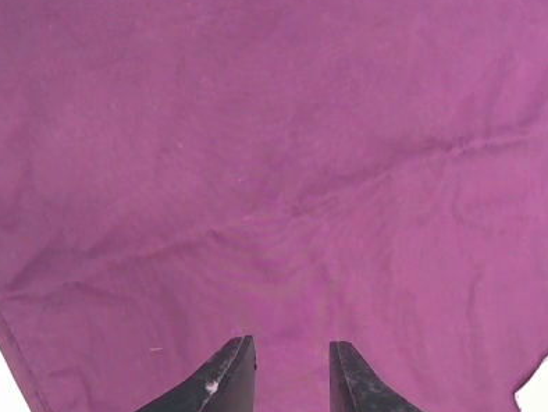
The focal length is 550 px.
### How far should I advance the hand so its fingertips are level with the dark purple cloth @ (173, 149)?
0.175m

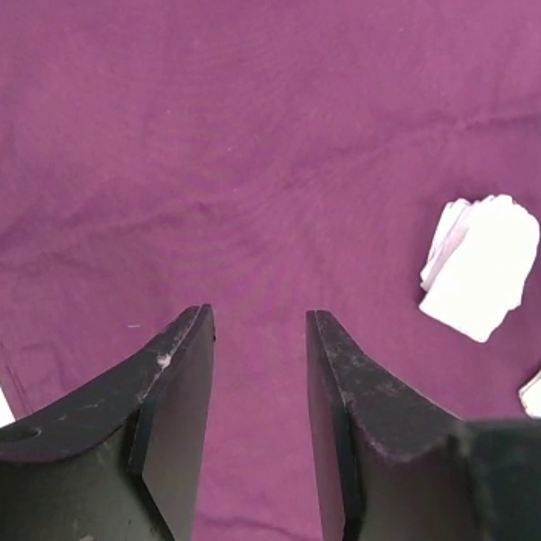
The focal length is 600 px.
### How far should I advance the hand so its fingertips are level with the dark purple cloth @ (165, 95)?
0.188m

